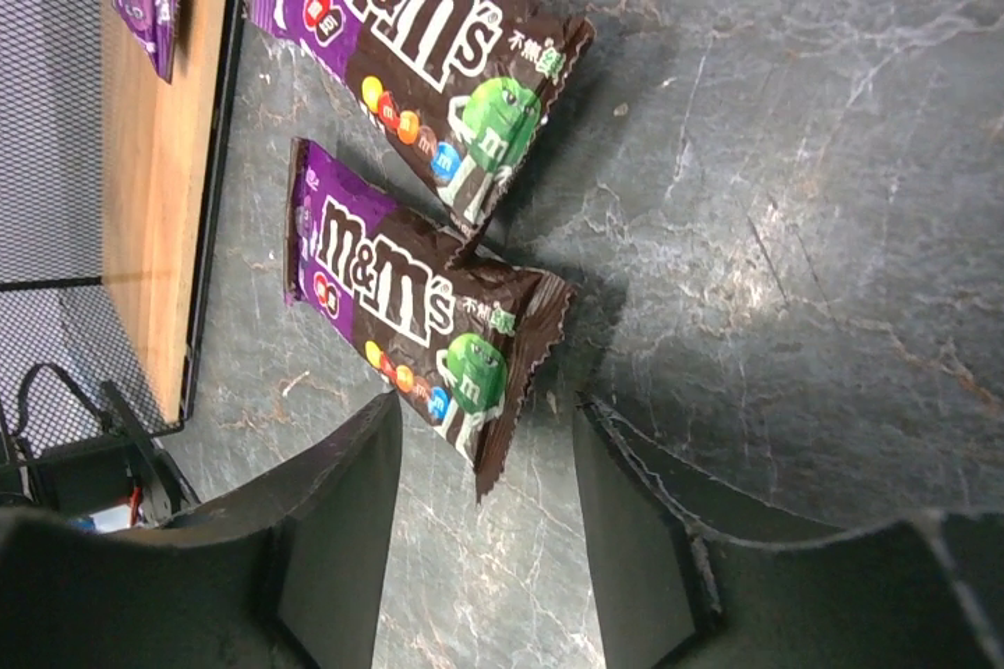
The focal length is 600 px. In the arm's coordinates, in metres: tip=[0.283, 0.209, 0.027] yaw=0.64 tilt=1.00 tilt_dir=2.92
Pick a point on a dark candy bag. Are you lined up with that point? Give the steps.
Dark candy bag: pixel (452, 328)
Going straight down, the gripper lands at: (501, 399)
Error right in the image ≈ -0.015 m
Error up in the image ≈ 0.016 m
Image right, in the arm's axes = (cos(yaw), sin(yaw)) = (cos(0.64), sin(0.64)) = (0.802, 0.597)
Image up, in the arm's axes = (-sin(yaw), cos(yaw)) = (-0.597, 0.802)
Move = error right × image right + error up × image up = -0.015 × (0.802, 0.597) + 0.016 × (-0.597, 0.802) = (-0.022, 0.004) m
Goal = tip + move = (0.283, 0.209) + (-0.022, 0.004) = (0.261, 0.213) m
Distance to move = √((-0.022)² + 0.004²) = 0.022 m
Lined up (within 0.02 m)? 0.022 ≥ 0.02, so no
